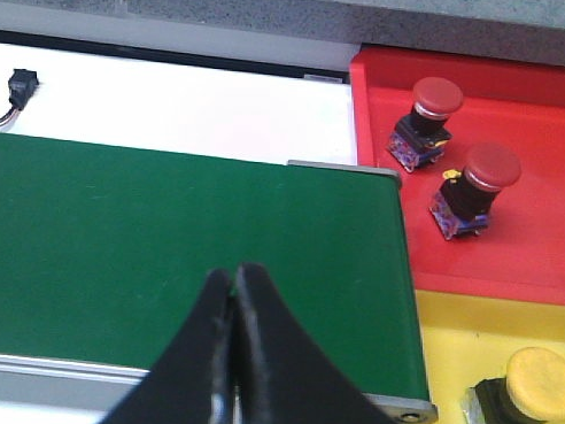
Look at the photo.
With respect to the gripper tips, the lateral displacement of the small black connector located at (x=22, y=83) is 18.7cm left.
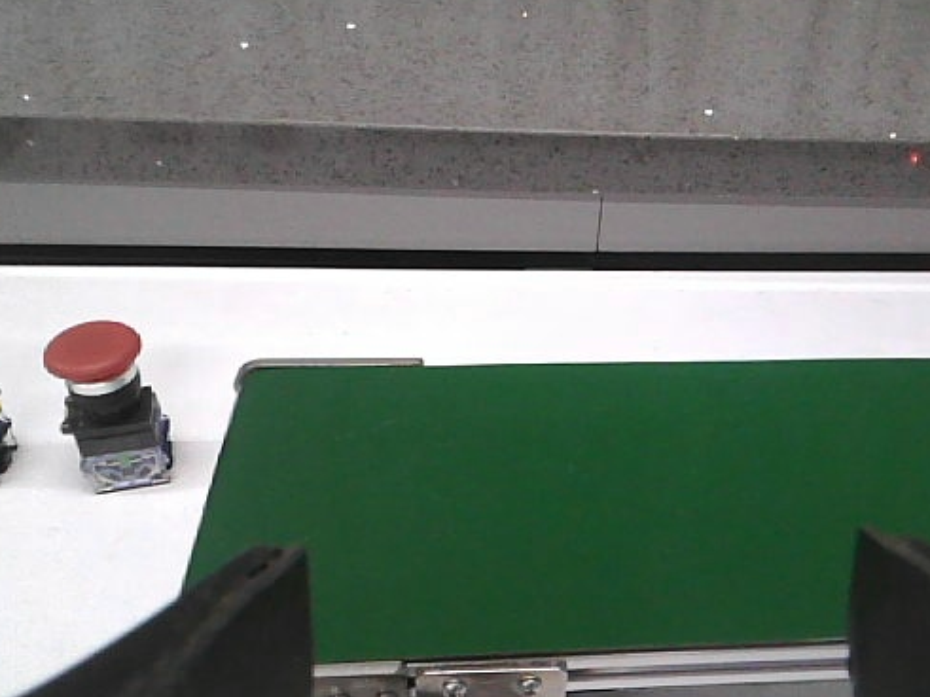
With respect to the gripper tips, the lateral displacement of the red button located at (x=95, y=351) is 20.3cm left.
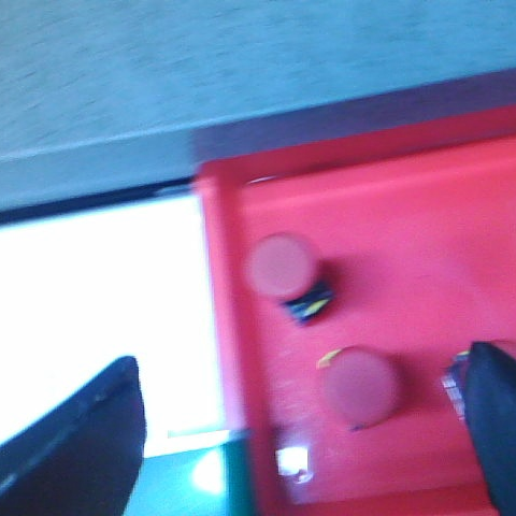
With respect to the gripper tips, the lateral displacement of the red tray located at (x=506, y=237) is 13.5cm right.
